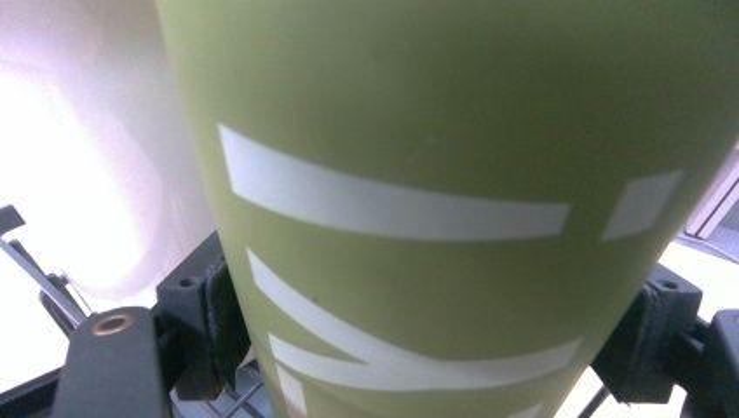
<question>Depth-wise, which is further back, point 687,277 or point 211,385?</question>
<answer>point 687,277</answer>
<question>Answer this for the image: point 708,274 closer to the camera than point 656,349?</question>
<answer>no</answer>
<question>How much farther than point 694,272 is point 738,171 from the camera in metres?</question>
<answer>0.884 metres</answer>
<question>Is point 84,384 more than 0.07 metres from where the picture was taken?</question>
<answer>no</answer>
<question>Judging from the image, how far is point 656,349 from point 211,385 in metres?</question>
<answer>0.081 metres</answer>
